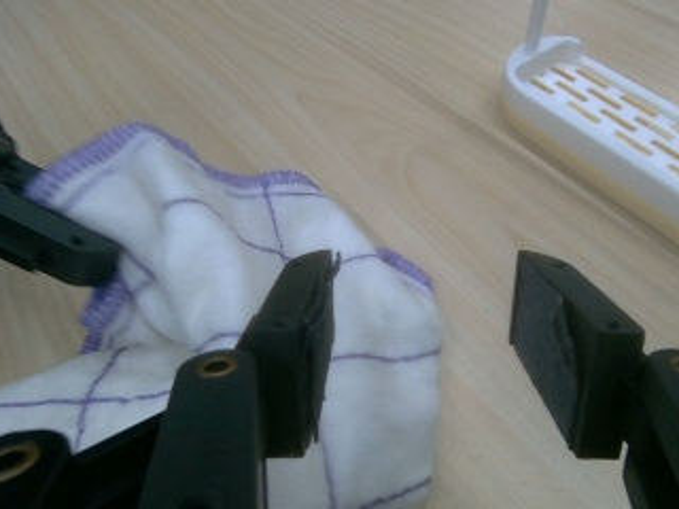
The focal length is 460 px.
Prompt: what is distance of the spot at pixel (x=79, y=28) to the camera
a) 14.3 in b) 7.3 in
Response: a

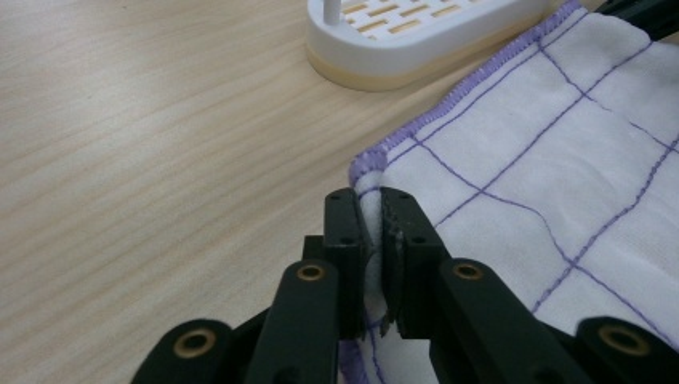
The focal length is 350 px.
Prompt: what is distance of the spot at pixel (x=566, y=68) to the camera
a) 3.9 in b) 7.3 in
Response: b

